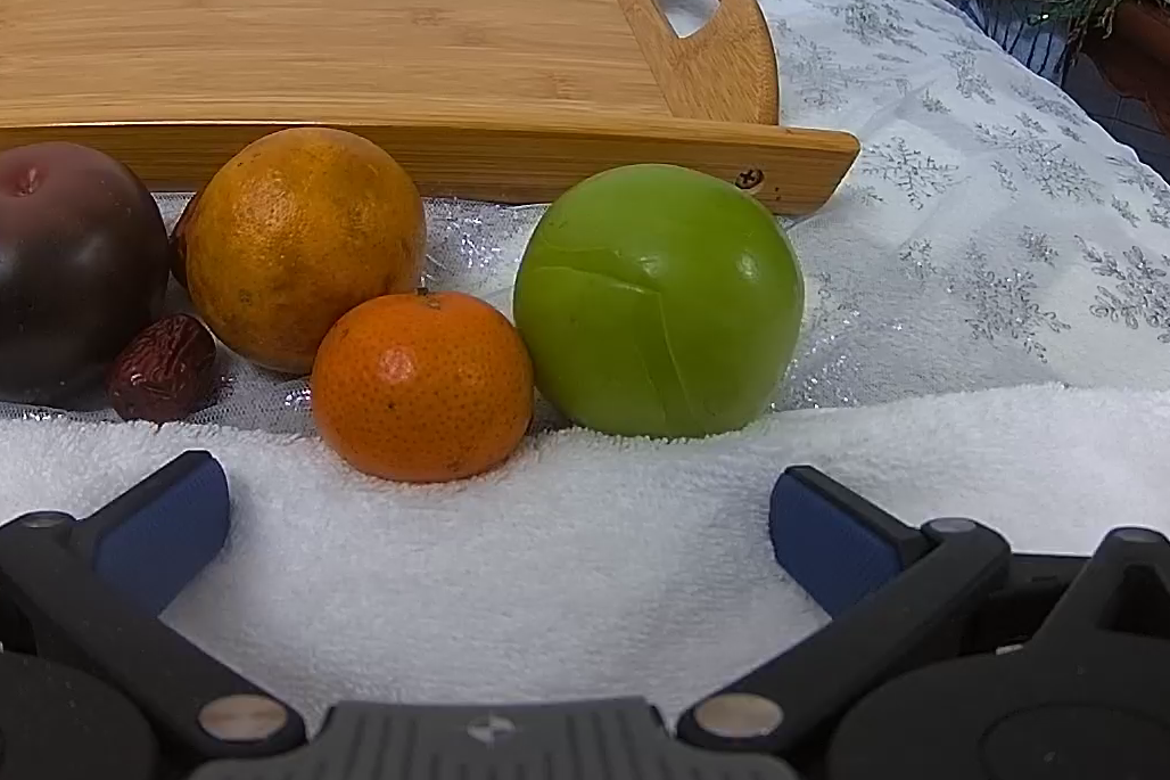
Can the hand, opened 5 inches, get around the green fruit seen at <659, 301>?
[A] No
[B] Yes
B
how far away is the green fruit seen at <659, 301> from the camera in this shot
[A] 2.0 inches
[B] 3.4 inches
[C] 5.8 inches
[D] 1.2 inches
C
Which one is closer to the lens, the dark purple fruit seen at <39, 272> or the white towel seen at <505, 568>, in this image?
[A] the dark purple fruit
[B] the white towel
B
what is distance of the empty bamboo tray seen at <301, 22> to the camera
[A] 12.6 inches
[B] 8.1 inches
A
